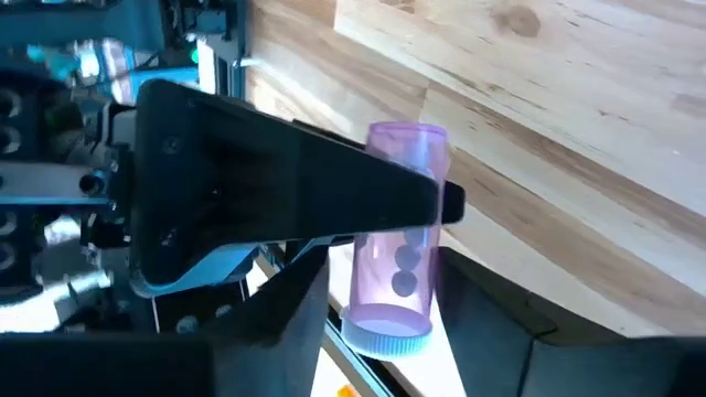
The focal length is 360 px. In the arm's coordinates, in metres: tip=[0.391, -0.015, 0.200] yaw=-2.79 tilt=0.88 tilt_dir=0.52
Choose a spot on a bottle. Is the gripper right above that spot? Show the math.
Bottle: at (399, 254)
Spot straight below the gripper: (388, 263)
Error right in the image ≈ 0.004 m
Error up in the image ≈ 0.005 m
Image right, in the arm's axes = (cos(yaw), sin(yaw)) = (cos(-2.79), sin(-2.79)) = (-0.939, -0.344)
Image up, in the arm's axes = (-sin(yaw), cos(yaw)) = (0.344, -0.939)
Move = error right × image right + error up × image up = 0.004 × (-0.939, -0.344) + 0.005 × (0.344, -0.939) = (-0.002, -0.006) m
New position = tip + move = (0.391, -0.015) + (-0.002, -0.006) = (0.389, -0.021) m
Distance to move = √((-0.002)² + (-0.006)²) = 0.006 m
Lined up (within 0.02 m)? 0.006 < 0.02, so yes
